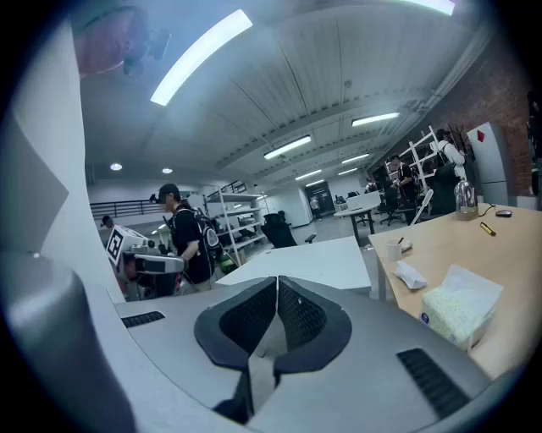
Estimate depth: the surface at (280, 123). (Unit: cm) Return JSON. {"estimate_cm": 235.3}
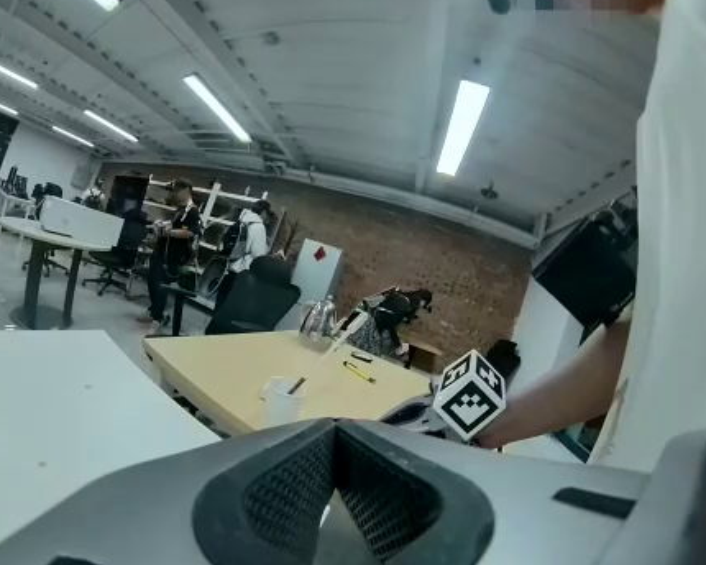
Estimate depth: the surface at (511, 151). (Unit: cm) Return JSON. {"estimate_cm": 219.0}
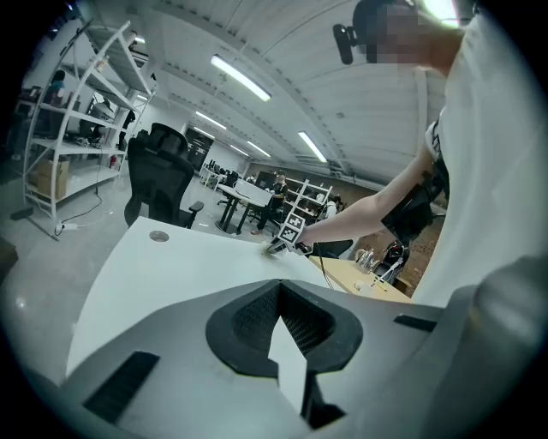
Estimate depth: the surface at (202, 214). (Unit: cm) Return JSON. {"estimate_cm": 251.5}
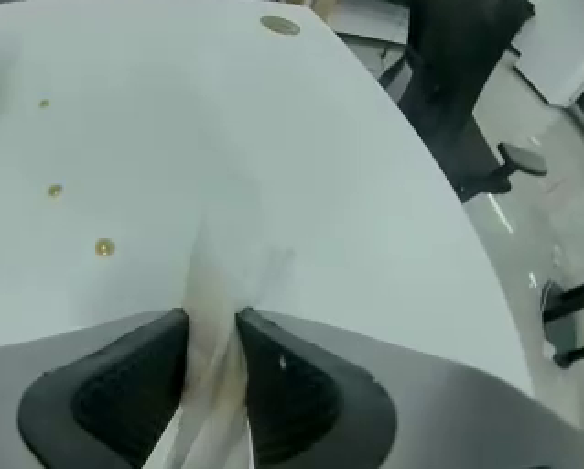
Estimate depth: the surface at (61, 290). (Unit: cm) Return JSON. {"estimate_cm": 11.6}
